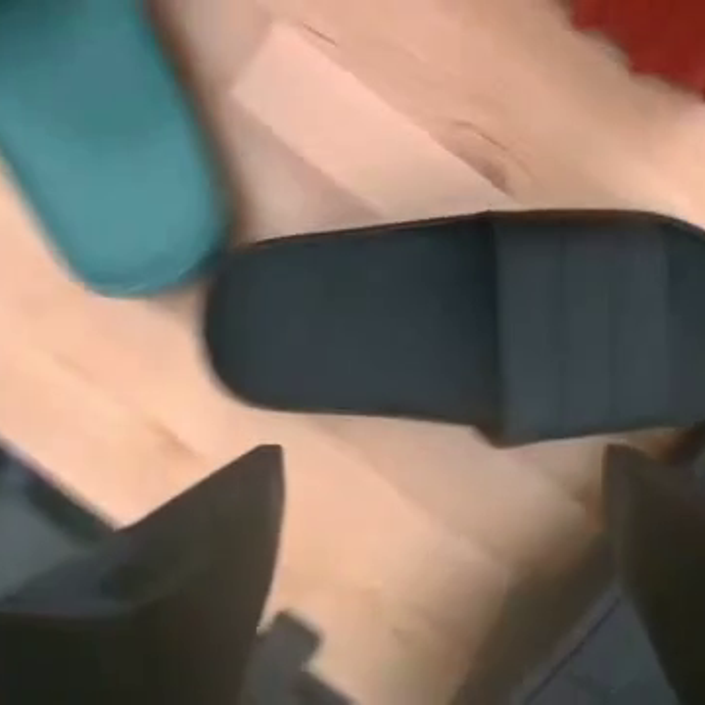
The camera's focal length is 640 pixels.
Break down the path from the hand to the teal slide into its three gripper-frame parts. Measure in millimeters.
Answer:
153 millimetres to the left, 76 millimetres up and 195 millimetres forward
